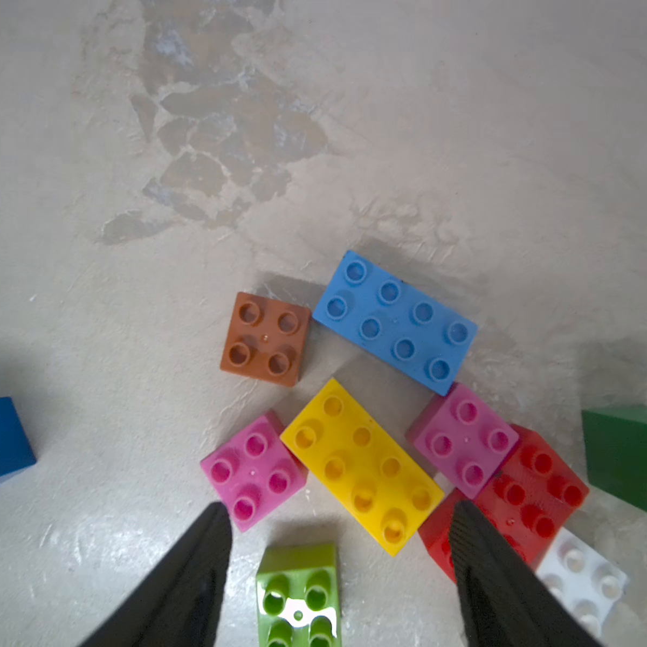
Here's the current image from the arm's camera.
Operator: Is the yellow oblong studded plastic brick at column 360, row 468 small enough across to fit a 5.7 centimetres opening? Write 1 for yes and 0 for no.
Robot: 1
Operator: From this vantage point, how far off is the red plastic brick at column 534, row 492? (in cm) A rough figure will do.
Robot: ~15 centimetres
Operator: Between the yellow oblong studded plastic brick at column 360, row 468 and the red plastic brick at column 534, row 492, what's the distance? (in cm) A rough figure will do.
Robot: ~7 centimetres
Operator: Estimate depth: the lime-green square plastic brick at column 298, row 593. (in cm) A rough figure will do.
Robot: ~14 centimetres
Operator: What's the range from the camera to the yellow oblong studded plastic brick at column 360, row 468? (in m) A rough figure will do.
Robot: ~0.15 metres
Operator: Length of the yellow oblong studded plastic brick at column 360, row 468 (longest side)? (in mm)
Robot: ~64 millimetres
